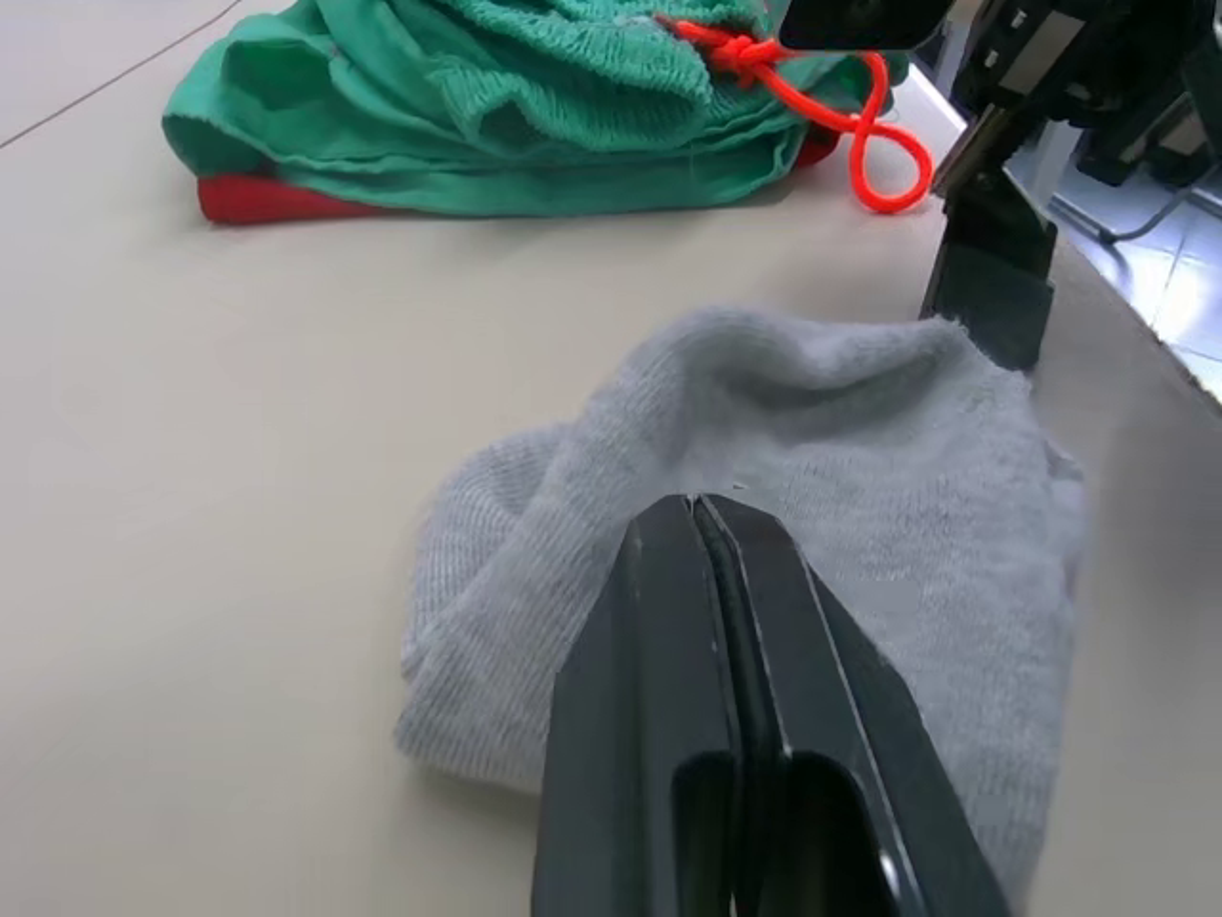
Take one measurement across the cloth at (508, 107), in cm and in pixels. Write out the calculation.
Physical size ≈ 20.3 cm
Opposite edges: (168, 107), (785, 107)
Apparent size = 785 − 168 = 617 px
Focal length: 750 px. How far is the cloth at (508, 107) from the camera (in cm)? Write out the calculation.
Depth = focal length × physical size / apparent size = 750 × 20.3 / 617 = 24.7 cm
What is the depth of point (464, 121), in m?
0.234
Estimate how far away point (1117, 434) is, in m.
0.191
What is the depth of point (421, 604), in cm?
11.5
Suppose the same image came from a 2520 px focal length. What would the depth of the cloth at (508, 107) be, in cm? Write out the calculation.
Depth = focal length × physical size / apparent size = 2520 × 20.3 / 617 = 82.9 cm
